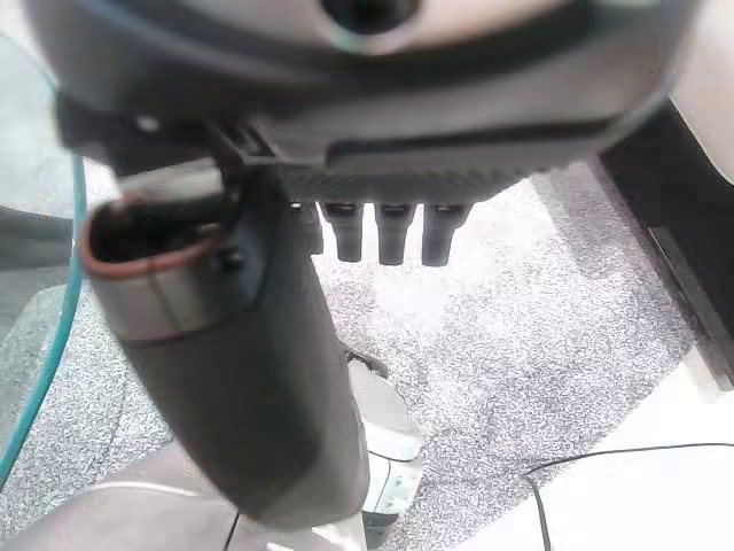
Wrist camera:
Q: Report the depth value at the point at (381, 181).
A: ~73 mm
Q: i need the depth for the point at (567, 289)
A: ~635 mm
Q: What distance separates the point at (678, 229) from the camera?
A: ~607 mm
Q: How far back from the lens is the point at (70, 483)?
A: ~533 mm
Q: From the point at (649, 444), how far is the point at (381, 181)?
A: ~802 mm
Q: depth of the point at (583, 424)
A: ~611 mm
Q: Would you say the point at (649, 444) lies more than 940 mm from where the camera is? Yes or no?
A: no
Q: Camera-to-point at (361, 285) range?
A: ~605 mm
